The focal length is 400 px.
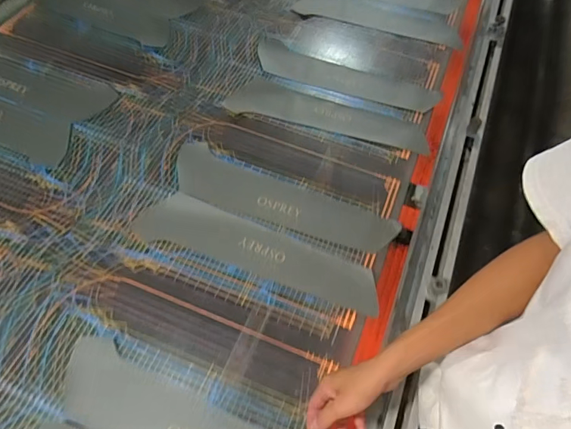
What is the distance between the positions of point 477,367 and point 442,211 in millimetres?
402

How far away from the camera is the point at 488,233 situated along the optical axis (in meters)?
1.817

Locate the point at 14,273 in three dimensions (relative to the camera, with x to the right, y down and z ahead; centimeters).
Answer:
(-45.6, 10.0, 72.2)

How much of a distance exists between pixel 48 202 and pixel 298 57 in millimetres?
640

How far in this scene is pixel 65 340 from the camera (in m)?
0.665

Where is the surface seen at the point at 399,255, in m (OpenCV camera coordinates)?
(0.302, 0.107, 1.016)

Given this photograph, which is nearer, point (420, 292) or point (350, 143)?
point (420, 292)

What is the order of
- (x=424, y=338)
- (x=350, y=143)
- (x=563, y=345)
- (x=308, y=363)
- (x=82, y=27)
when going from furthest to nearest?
(x=82, y=27) → (x=350, y=143) → (x=308, y=363) → (x=424, y=338) → (x=563, y=345)

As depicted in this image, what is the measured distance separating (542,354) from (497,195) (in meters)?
1.812

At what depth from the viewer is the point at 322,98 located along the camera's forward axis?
0.932 meters

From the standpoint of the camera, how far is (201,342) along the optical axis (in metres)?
0.658

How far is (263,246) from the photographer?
2.421 ft

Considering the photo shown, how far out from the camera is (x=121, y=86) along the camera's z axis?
92.8 cm

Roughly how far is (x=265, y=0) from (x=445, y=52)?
0.526 metres

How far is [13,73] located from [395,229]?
35.86 inches

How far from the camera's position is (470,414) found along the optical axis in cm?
39.3

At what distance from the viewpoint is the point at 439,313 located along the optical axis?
1.540ft

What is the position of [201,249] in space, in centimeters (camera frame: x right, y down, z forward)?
(-14.6, 6.3, 73.2)

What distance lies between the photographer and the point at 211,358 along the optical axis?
25.46 inches

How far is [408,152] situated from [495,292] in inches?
18.67

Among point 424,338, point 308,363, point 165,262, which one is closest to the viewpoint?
point 424,338

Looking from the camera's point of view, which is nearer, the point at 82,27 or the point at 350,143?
the point at 350,143
